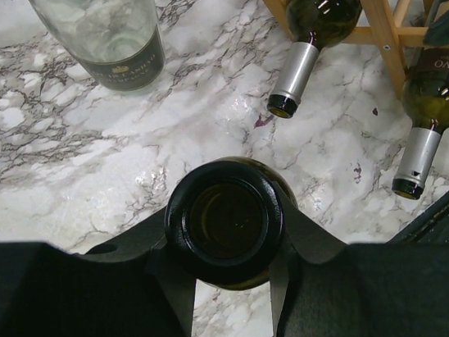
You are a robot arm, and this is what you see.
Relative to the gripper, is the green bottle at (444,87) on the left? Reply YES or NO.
NO

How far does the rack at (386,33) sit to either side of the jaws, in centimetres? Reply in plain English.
The horizontal offset in the image from the tool tip to the rack at (386,33) is 13.7 centimetres right.

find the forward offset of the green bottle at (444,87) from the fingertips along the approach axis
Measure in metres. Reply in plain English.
The forward distance from the fingertips along the approach axis to the green bottle at (444,87) is 0.162 metres.

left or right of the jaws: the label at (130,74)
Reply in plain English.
With the gripper as reference, the label at (130,74) sits to the left.

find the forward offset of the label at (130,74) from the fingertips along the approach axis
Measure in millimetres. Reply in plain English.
The label at (130,74) lies ahead of the gripper tips, along the gripper axis, by 158 millimetres.

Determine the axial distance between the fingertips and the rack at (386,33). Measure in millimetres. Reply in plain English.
Moving straight along its axis, the tool tip reaches the level of the rack at (386,33) after 197 millimetres.

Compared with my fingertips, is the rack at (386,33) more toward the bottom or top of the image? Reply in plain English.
The rack at (386,33) is closer to the top edge than the fingertips.

